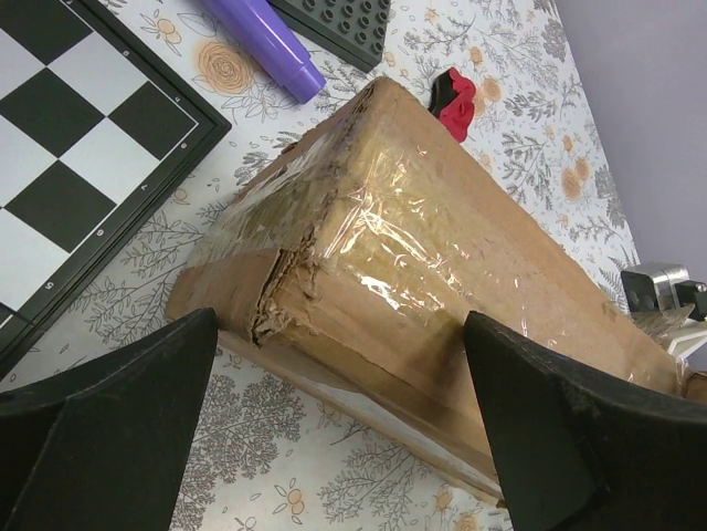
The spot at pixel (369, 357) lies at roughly thirteen centimetres from the camera.
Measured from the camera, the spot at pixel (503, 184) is forty-five centimetres away.
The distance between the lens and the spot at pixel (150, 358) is ten centimetres.
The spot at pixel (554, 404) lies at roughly nine centimetres from the camera.
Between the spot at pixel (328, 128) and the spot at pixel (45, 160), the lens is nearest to the spot at pixel (328, 128).
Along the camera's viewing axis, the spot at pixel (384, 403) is fourteen centimetres out.
